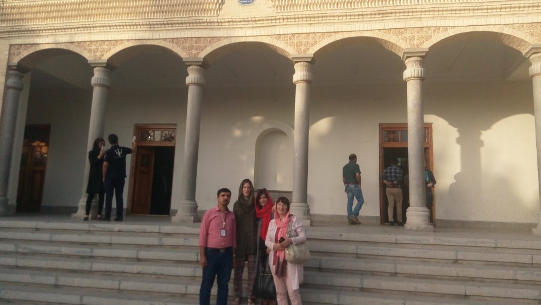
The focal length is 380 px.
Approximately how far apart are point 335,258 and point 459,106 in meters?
6.10

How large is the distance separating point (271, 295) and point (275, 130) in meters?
6.59

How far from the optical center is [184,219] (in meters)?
7.11

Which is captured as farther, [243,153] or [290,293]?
[243,153]

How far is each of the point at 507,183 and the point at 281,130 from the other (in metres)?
5.46

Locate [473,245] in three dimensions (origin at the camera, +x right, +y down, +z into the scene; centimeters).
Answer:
(277, 127, 524)

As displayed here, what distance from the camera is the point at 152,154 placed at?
1107 centimetres

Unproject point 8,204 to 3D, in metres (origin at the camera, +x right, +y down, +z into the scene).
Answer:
(-5.58, 1.11, 8.15)

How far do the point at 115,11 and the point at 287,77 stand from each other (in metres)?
4.20

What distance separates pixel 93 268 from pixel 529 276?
5563mm

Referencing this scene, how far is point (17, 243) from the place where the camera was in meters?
5.91

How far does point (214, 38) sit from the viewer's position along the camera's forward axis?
7.63 m

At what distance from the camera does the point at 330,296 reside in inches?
173

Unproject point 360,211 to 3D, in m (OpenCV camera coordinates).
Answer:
(2.18, 1.42, 9.24)

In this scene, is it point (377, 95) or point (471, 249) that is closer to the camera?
point (471, 249)

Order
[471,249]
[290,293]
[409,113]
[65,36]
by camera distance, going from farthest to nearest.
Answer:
[65,36] → [409,113] → [471,249] → [290,293]

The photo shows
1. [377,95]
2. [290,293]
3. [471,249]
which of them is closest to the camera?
[290,293]

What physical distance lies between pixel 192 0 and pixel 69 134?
19.2 ft

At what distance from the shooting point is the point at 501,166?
8.89 meters

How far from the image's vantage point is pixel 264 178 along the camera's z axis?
396 inches

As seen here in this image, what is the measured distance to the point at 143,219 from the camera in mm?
8141

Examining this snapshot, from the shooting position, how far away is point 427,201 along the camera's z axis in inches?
327

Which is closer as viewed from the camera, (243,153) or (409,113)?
(409,113)
